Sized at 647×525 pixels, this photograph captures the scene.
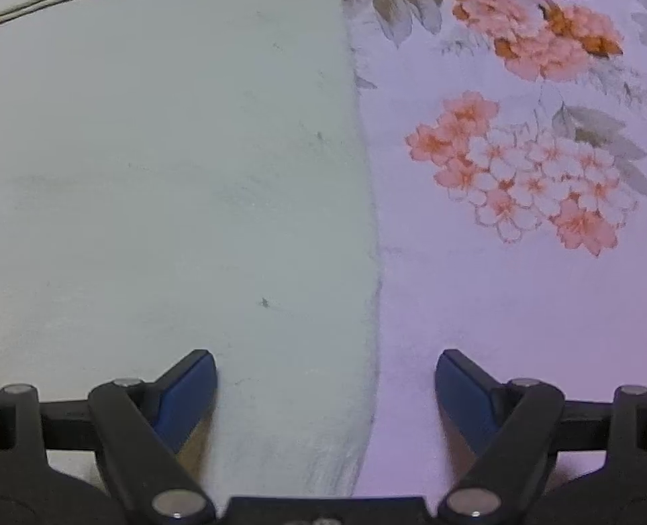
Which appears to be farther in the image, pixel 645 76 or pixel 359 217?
pixel 645 76

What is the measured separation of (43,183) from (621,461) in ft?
0.860

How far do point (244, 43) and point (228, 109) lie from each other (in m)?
0.065

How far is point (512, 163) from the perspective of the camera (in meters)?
0.210

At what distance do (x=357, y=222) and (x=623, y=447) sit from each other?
143mm

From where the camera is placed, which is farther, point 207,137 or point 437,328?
point 207,137

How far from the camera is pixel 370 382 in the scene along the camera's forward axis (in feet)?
0.523

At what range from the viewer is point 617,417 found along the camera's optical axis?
76 mm

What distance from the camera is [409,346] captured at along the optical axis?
0.167 meters

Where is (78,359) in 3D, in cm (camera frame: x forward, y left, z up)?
(16.9, 9.2, -3.7)

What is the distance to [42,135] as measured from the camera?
0.827 ft

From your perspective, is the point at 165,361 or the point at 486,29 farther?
the point at 486,29

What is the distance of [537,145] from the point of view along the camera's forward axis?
215 mm

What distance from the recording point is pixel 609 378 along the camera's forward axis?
0.152 metres

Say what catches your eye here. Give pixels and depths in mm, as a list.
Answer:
- floral bedspread (610,123): 219 mm

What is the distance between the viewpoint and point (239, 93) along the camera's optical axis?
0.250 meters

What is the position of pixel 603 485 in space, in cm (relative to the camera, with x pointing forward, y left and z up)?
(5.6, -3.8, -3.1)

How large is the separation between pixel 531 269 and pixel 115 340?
0.159 metres
